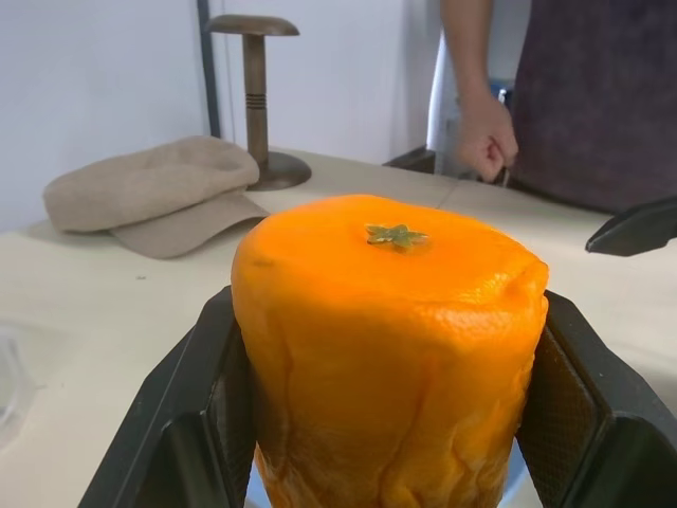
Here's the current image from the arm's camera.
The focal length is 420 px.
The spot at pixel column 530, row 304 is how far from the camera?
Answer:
6.4 cm
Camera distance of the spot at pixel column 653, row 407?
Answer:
5.8 cm
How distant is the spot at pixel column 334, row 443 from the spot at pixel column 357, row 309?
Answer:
2.4 cm
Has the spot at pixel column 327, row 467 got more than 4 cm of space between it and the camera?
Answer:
yes
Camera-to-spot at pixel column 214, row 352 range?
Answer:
6.6 cm
